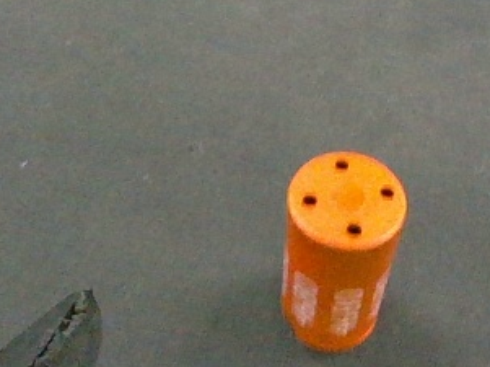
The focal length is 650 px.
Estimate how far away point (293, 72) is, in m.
0.394
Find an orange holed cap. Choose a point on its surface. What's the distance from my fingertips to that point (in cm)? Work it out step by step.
Where the fingertips would meet: pixel (364, 274), depth ≈ 10.1 cm
Orange holed cap: pixel (347, 201), depth ≈ 22.4 cm
Forward = object depth - fingertip depth = 22.4 - 10.1 = 12.3 cm
Right of the fingertips ≈ 0.5 cm
Down from the fingertips ≈ 0.3 cm
Distance = √(forward² + right² + down²) = √(12.3² + 0.5² + 0.3²) = 12.3 cm
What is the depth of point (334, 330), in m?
0.253
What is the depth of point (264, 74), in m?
0.391
